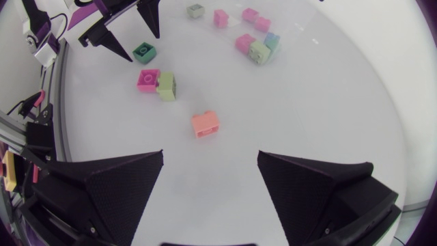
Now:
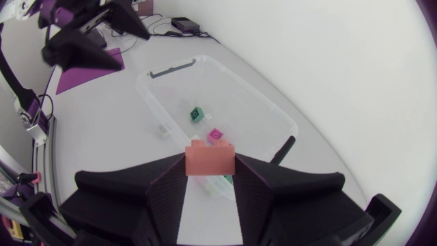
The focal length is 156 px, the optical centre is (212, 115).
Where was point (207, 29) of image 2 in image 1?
out of view
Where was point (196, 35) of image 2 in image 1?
out of view
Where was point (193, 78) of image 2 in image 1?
out of view
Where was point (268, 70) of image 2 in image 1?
out of view
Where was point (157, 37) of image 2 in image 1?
out of view
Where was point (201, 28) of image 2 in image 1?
out of view
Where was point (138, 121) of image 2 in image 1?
[164, 12]
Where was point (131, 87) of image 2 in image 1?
out of view
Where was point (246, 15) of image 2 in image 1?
out of view
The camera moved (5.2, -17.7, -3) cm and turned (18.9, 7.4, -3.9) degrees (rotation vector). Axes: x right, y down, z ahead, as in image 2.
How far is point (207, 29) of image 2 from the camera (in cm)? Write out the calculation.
Match in image 1: out of view, so can't triangulate
Depth by eye ≈ 93.2 cm
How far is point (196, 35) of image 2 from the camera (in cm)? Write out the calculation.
Match in image 1: out of view, so can't triangulate
Depth by eye ≈ 88.7 cm
